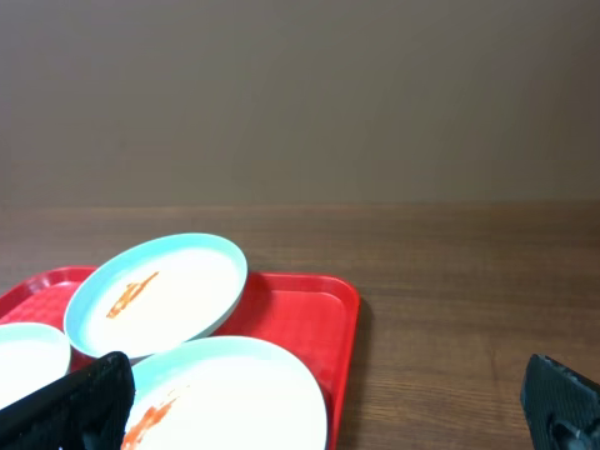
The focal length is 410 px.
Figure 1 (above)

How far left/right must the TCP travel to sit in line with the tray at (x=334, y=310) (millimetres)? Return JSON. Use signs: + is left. {"left_mm": -5}
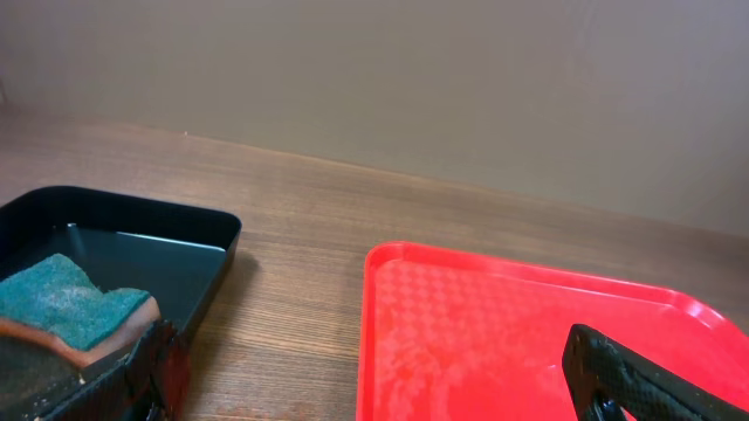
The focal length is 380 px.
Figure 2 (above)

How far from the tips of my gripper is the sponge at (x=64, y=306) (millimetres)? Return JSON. {"estimate_mm": 252}
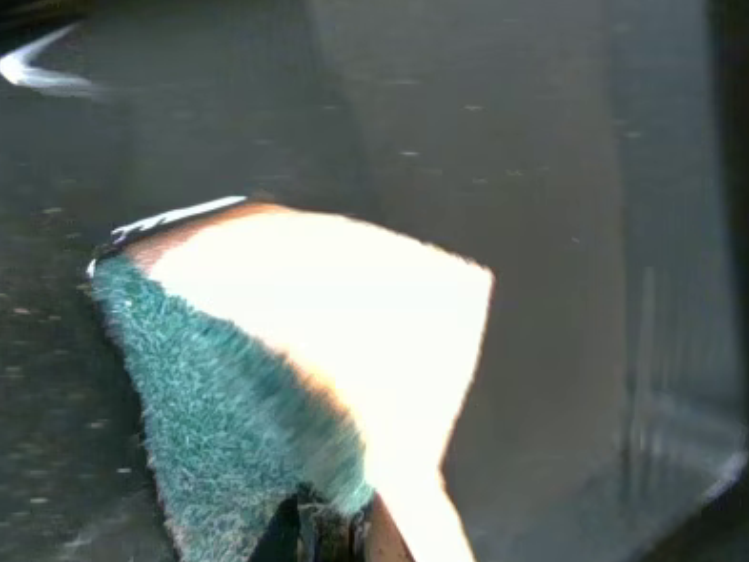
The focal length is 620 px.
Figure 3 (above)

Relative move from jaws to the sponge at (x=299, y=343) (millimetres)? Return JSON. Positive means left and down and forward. {"left_mm": 5, "down_mm": -20, "forward_mm": 22}
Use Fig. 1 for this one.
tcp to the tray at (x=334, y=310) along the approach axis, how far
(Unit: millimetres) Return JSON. {"estimate_mm": 261}
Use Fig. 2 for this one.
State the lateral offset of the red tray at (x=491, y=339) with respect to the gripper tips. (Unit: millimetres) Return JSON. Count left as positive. {"left_mm": -105}
